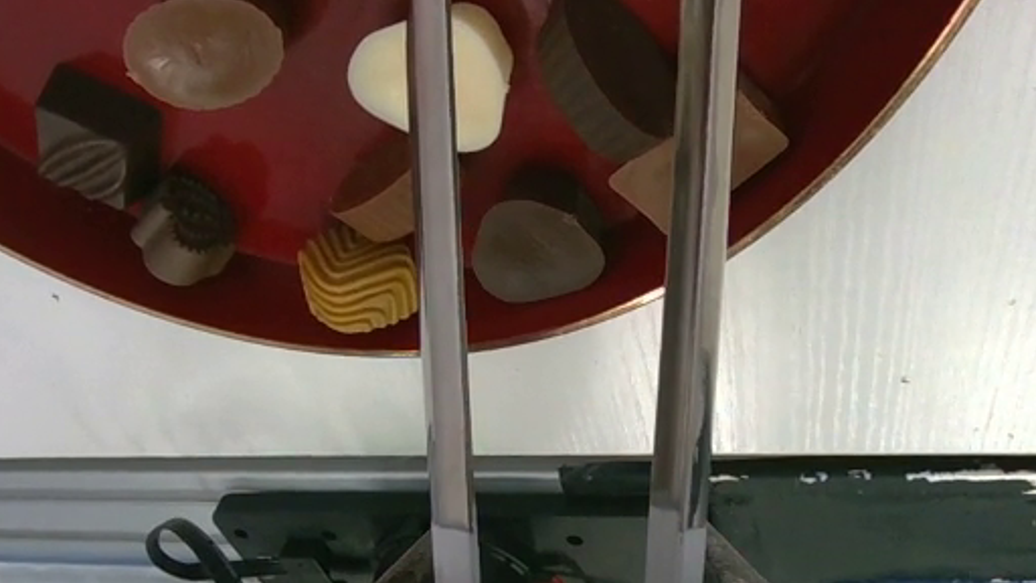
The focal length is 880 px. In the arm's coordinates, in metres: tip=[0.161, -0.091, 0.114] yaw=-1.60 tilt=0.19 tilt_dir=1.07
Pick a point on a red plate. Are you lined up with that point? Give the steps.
Red plate: pixel (25, 1)
Where the gripper would land: (638, 225)
Gap right in the image ≈ -0.151 m
Gap up in the image ≈ 0.042 m
Image right, in the arm's axes = (cos(yaw), sin(yaw)) = (cos(-1.60), sin(-1.60)) = (-0.029, -1.000)
Image up, in the arm's axes = (-sin(yaw), cos(yaw)) = (1.000, -0.029)
Move = gap right × image right + gap up × image up = -0.151 × (-0.029, -1.000) + 0.042 × (1.000, -0.029) = (0.046, 0.150) m
Goal = tip + move = (0.161, -0.091) + (0.046, 0.150) = (0.207, 0.059) m
Distance to move = √(0.046² + 0.150²) = 0.157 m
Lined up (within 0.02 m)? 0.157 ≥ 0.02, so no
